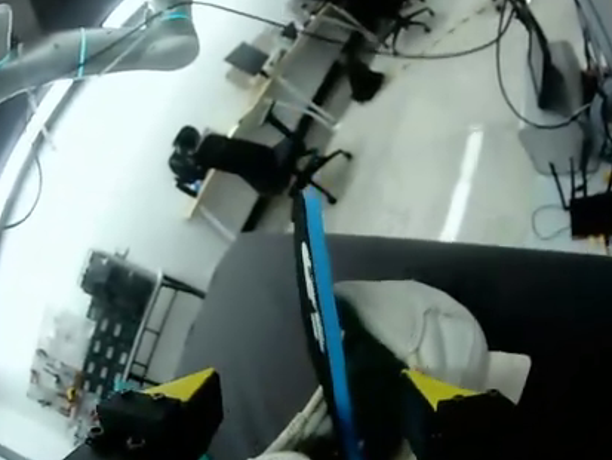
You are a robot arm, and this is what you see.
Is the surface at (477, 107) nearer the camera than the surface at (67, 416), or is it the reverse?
surface at (477, 107)

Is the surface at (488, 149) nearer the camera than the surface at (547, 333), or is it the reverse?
surface at (547, 333)

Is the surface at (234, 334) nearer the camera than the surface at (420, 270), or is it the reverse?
surface at (420, 270)

